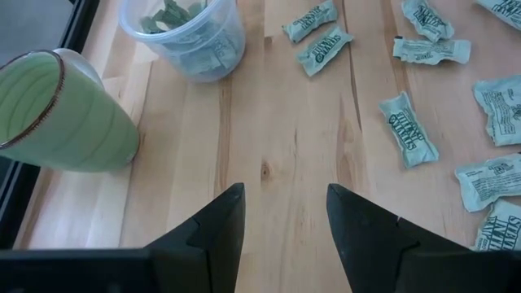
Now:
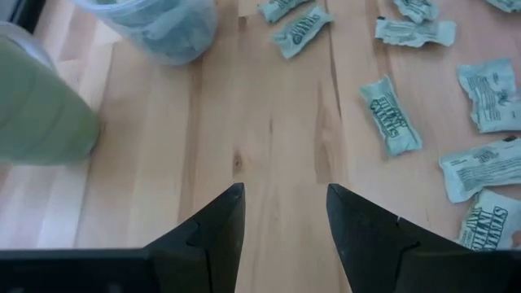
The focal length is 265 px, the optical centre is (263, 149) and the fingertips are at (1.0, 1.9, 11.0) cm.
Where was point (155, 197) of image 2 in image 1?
[191, 202]
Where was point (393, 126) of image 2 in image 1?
[411, 139]
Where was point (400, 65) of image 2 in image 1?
[418, 82]
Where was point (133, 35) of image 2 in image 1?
[171, 56]
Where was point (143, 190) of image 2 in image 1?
[180, 195]
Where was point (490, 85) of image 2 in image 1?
[505, 101]
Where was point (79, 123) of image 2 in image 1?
[121, 133]
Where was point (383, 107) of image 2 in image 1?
[401, 121]
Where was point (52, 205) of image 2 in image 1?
[99, 208]
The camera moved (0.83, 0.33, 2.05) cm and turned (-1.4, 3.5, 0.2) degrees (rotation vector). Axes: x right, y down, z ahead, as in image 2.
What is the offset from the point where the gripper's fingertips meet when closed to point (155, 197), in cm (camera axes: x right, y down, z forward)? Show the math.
Same point in image 1: (191, 202)
Lens distortion: small
With the camera's turn undone = (191, 202) rotated by (1.4, -3.5, -0.2) degrees = (174, 197)
Shift in x = 174 − 155 = 19 px
Pixels from centre = 174 − 263 = -89 px
Depth = (focal length × move right − pixels from centre × move ahead) / shift = (265 × 0.83 − (-89) × 2.05) / 19 = (219.95 − (-182.45)) / 19 = 402.4 / 19 = 21.2 cm
Right of the camera = (x − centre x) × depth / focal length = (155 − 263) × 21.2 / 265 = -8.6 cm
Down from the camera = (y − centre y) × depth / focal length = (197 − 149) × 21.2 / 265 = 3.8 cm
Offset = (right, down, depth) − fingertips = (-8.6, 3.8, 21.2) − (1.0, 1.9, 11.0) = (-9.6, 1.9, 10.2) cm
Would the fingertips close on that exact spot? no
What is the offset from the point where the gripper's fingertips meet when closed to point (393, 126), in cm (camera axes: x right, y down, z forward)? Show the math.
Same point in image 1: (411, 139)
Lens distortion: small
With the camera's turn undone = (411, 139) rotated by (1.4, -3.5, -0.2) degrees = (391, 132)
Shift in y = 132 − 126 = 6 px, too small to triangulate
Depth by eye ≈ 18.5 cm
Right of the camera ≈ 9.2 cm
Down from the camera ≈ -1.7 cm
Offset = (right, down, depth) − fingertips = (9.2, -1.7, 18.5) − (1.0, 1.9, 11.0) = (8.2, -3.6, 7.5) cm
Would the fingertips close on that exact spot? no
